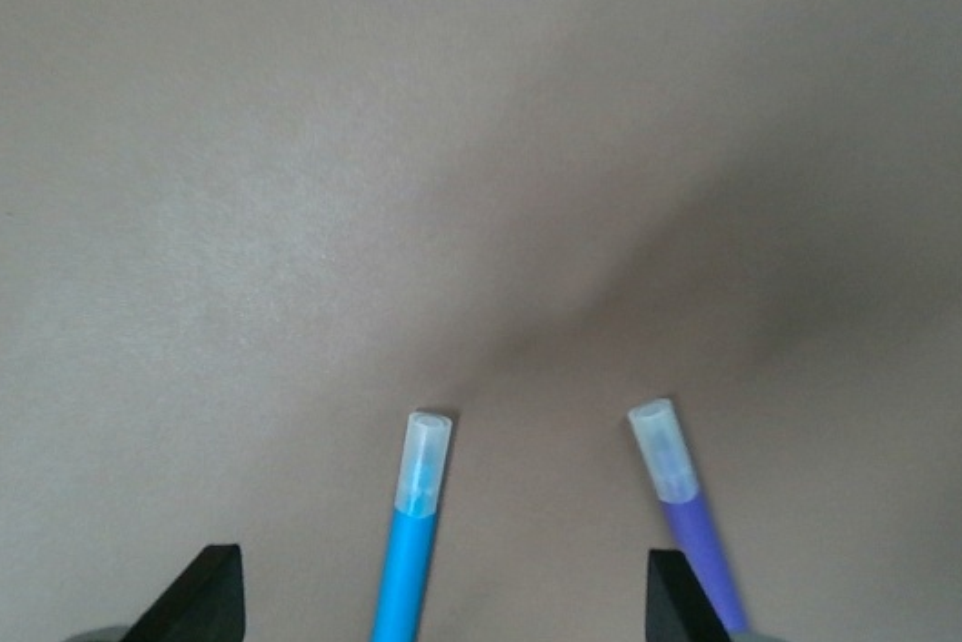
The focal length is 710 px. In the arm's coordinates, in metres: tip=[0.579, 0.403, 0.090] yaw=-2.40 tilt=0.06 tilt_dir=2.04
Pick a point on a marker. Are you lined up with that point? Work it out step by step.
Marker: pixel (428, 430)
Where the gripper would land: (470, 429)
Error right in the image ≈ -0.015 m
Error up in the image ≈ 0.003 m
Image right, in the arm's axes = (cos(yaw), sin(yaw)) = (cos(-2.40), sin(-2.40)) = (-0.737, -0.675)
Image up, in the arm's axes = (-sin(yaw), cos(yaw)) = (0.675, -0.737)
Move = error right × image right + error up × image up = -0.015 × (-0.737, -0.675) + 0.003 × (0.675, -0.737) = (0.013, 0.008) m
Goal = tip + move = (0.579, 0.403) + (0.013, 0.008) = (0.592, 0.411) m
Length of the move = √(0.013² + 0.008²) = 0.015 m
Lined up (within 0.02 m)? 0.015 < 0.02, so yes
